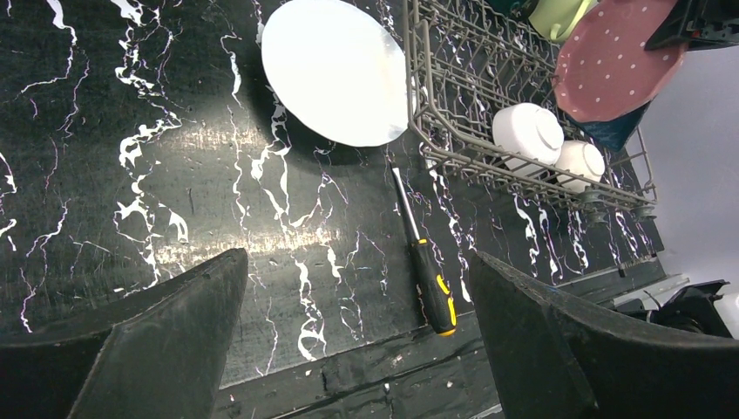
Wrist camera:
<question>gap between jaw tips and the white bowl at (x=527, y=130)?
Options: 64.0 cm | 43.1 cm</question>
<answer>43.1 cm</answer>
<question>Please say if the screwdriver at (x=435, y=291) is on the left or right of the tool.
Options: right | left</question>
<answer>right</answer>
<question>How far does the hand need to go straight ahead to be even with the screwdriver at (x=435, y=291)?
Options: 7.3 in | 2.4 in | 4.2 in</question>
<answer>4.2 in</answer>
